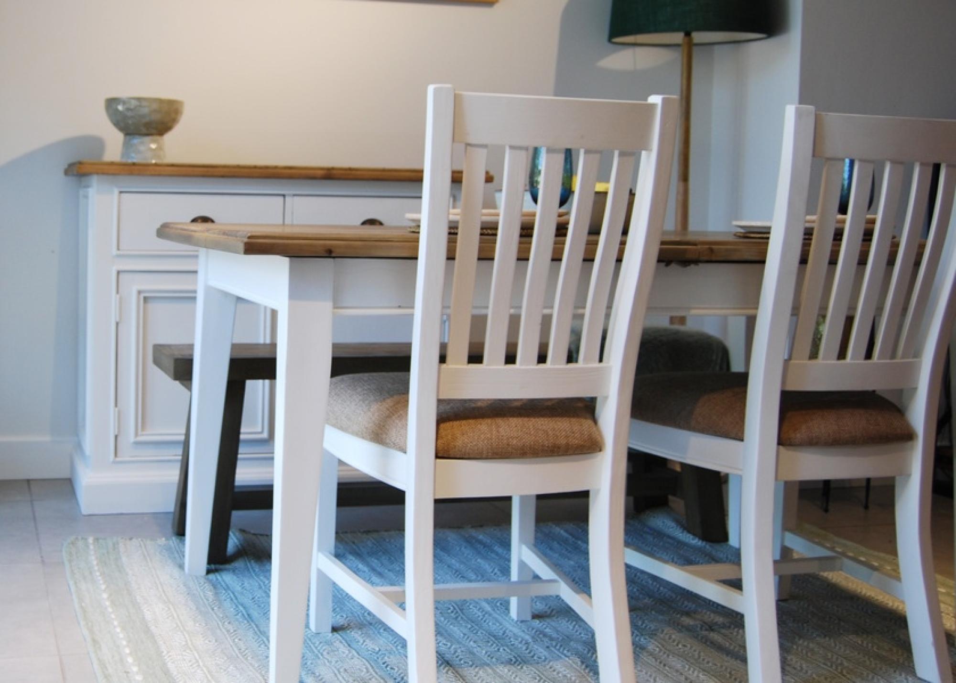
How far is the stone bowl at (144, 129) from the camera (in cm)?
306.1
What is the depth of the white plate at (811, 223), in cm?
220.1
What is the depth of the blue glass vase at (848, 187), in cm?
193.8
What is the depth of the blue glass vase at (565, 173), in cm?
191.4
